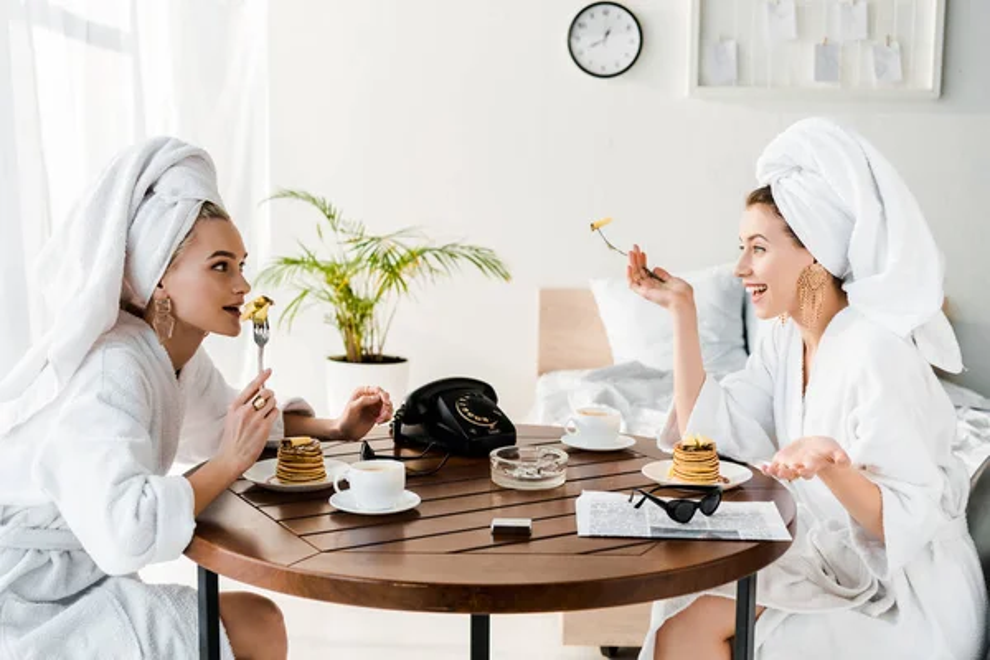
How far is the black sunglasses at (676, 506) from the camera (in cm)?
156.2
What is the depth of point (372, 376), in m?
4.148
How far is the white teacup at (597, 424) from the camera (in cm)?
208.0
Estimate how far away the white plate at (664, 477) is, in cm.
184.6
